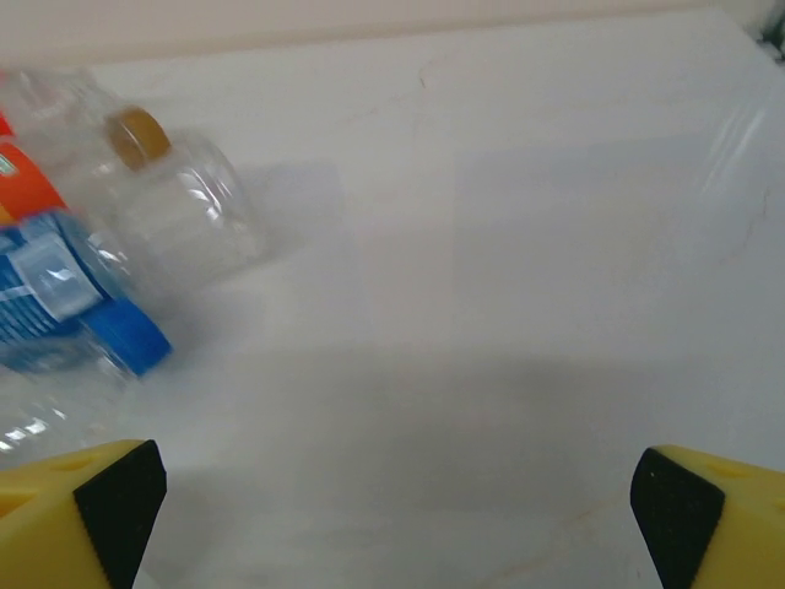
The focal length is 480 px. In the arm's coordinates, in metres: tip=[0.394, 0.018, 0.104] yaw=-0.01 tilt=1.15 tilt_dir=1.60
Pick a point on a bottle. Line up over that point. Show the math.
Bottle: pixel (42, 101)
Where the gripper would land: (414, 558)
Error right in the image: about -0.214 m
Error up in the image: about 0.232 m
Image right, in the arm's axes = (cos(yaw), sin(yaw)) = (cos(-0.01), sin(-0.01)) = (1.000, -0.010)
Image up, in the arm's axes = (-sin(yaw), cos(yaw)) = (0.010, 1.000)
Move = error right * image right + error up * image up = -0.214 * (1.000, -0.010) + 0.232 * (0.010, 1.000) = (-0.212, 0.234) m
Goal = tip + move = (0.394, 0.018) + (-0.212, 0.234) = (0.182, 0.252) m
Length of the move = sqrt((-0.212)^2 + 0.234^2) = 0.316 m
Already lined up (within 0.02 m)? 0.316 >= 0.02, so no
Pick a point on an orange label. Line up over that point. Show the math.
Orange label: pixel (28, 193)
Where the gripper would land: (414, 558)
Error right in the image: about -0.183 m
Error up in the image: about 0.149 m
Image right, in the arm's axes = (cos(yaw), sin(yaw)) = (cos(-0.01), sin(-0.01)) = (1.000, -0.010)
Image up, in the arm's axes = (-sin(yaw), cos(yaw)) = (0.010, 1.000)
Move = error right * image right + error up * image up = -0.183 * (1.000, -0.010) + 0.149 * (0.010, 1.000) = (-0.182, 0.151) m
Goal = tip + move = (0.394, 0.018) + (-0.182, 0.151) = (0.212, 0.169) m
Length of the move = sqrt((-0.182)^2 + 0.151^2) = 0.236 m
Already lined up (within 0.02 m)? 0.236 >= 0.02, so no
